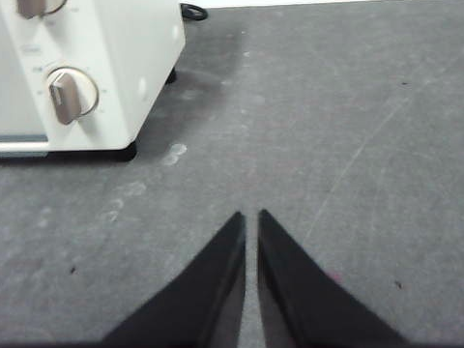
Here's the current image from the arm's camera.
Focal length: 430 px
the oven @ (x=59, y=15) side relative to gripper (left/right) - Left.
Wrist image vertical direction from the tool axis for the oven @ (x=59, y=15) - Up.
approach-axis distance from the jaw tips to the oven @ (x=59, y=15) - 0.178 meters.
